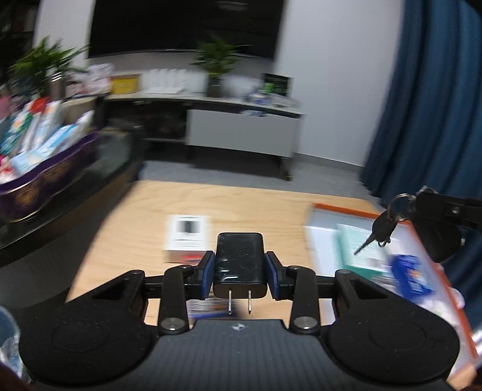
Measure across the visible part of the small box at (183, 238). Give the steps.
True size ≈ 5.4 cm
Edges: (167, 238), (206, 240)
Size in the image = √((206 − 167)² + (240 − 238)²) = 39 px
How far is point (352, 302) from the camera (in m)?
0.064
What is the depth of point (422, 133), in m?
1.029
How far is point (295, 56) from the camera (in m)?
1.292
